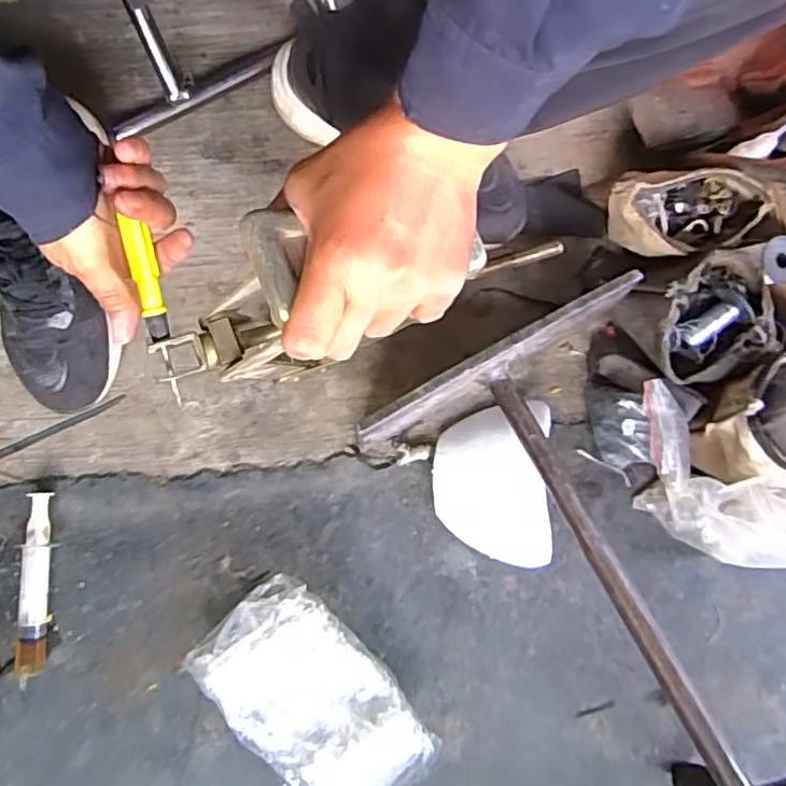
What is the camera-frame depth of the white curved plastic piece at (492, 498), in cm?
54.8
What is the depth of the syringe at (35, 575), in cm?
53.9
